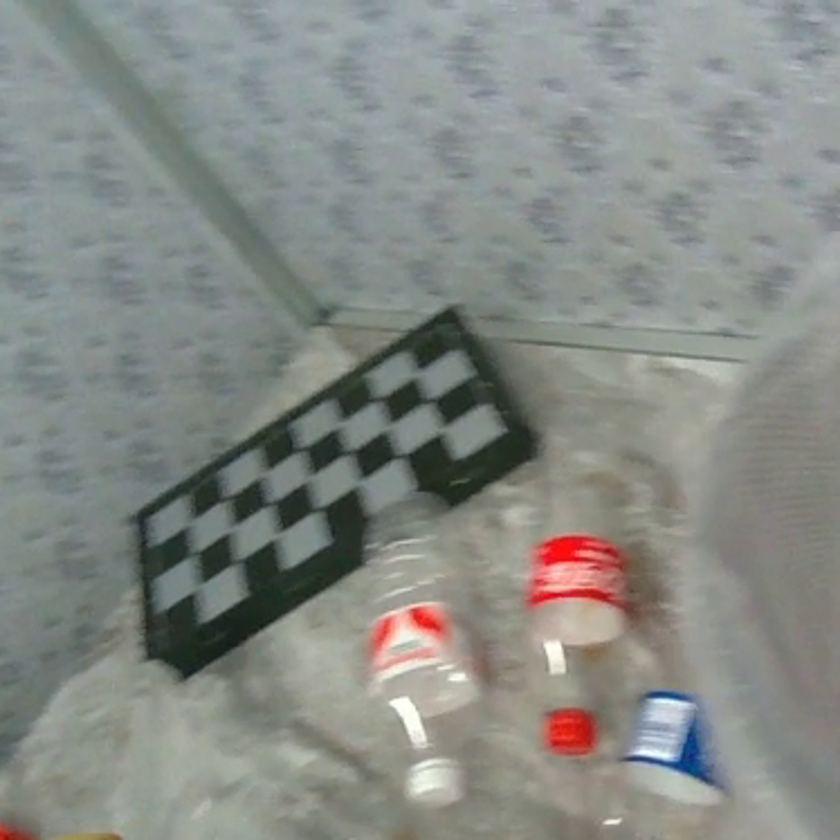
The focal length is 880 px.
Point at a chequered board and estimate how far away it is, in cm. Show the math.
Location: (257, 533)
Endpoints: (143, 604), (497, 377)
Apparent size = √((497 − 143)² + (604 − 377)²) = 421 px
Physical size ≈ 35.0 cm
Distance = focal length × physical size ÷ apparent size = 880 × 35.0 ÷ 421 = 73.2 cm
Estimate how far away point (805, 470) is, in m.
0.273
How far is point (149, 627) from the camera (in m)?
0.711
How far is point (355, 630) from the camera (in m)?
0.671
